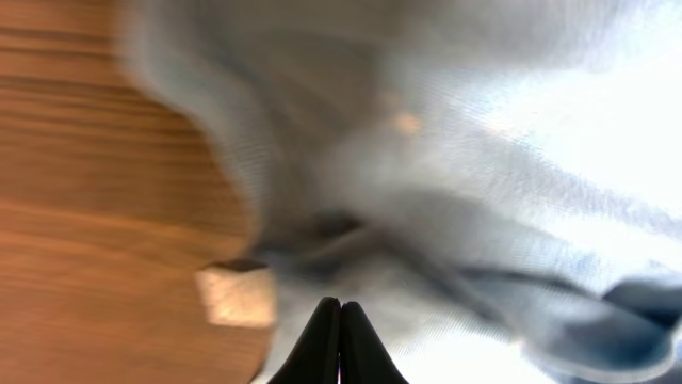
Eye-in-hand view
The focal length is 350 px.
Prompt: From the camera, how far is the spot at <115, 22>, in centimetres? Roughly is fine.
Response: 8 cm or so.

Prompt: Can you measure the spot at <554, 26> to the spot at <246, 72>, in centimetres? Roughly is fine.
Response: About 7 cm apart.

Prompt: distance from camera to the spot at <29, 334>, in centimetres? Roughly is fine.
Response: I'd estimate 14 cm.

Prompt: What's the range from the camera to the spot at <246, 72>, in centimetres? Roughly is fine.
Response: Looks like 8 cm.

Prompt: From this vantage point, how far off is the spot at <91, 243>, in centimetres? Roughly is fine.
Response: 11 cm.

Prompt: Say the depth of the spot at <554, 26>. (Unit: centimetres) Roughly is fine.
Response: Maybe 7 cm.

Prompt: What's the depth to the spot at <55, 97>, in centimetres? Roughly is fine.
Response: 9 cm.

